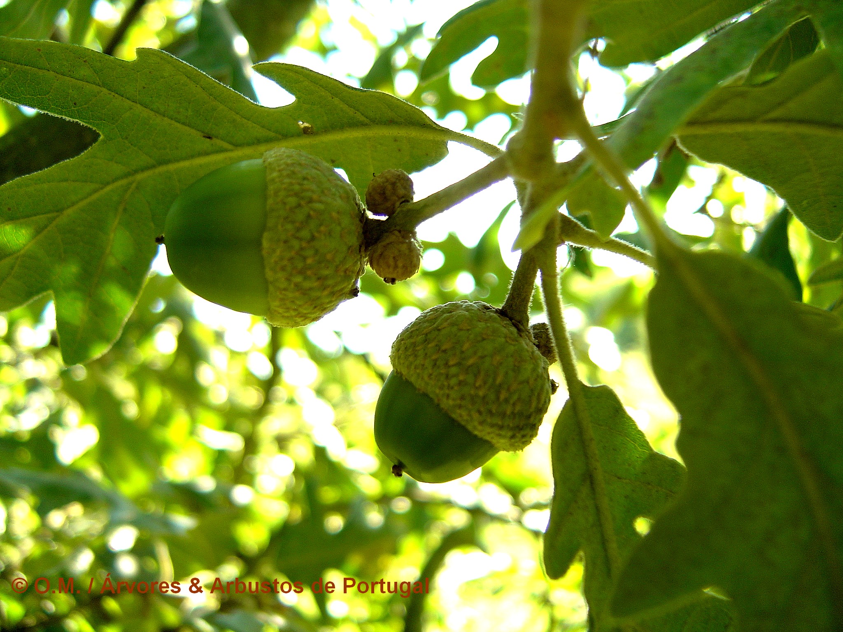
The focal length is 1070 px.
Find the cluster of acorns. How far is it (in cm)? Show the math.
Location: (320, 266)
Edges: (201, 178), (529, 441)
Size in the image = sqrt((529 - 201)**2 + (441 - 178)**2) = 420 px
True size ~ 4.6 cm
Depth = focal length * true size / size in the image = 1070 * 4.6 / 420 = 11.7 cm
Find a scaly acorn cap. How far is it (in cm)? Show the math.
Location: (308, 238)
Edges: (303, 152), (312, 321)
Size in the image = sqrt((312 - 303)**2 + (321 - 152)**2) = 169 px
True size ~ 1.8 cm
Depth = focal length * true size / size in the image = 1070 * 1.8 / 169 = 11.4 cm
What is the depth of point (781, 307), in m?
0.091
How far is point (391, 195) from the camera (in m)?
0.120
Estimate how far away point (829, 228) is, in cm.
11.8
